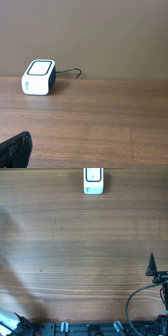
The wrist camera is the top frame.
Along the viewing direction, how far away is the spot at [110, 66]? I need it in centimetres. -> About 61.6 centimetres.
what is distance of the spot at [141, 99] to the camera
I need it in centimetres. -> Estimated at 47.7 centimetres.
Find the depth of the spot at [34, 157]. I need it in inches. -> 12.1 inches or so.
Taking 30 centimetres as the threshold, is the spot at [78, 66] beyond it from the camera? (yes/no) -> yes
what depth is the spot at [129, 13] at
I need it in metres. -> Depth: 0.521 metres.
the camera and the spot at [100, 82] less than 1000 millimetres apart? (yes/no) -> yes
